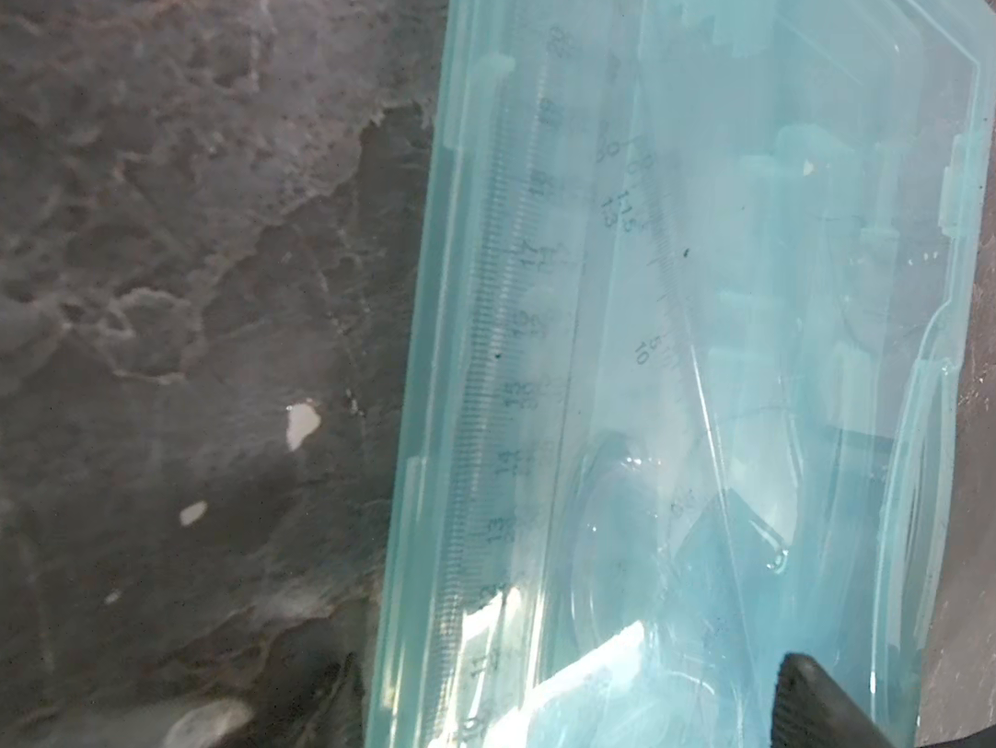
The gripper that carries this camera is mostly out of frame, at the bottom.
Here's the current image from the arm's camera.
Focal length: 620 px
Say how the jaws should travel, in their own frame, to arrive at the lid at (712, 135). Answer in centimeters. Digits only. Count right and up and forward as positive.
(3.1, 6.7, 7.5)
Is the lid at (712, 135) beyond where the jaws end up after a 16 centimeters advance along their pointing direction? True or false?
False.
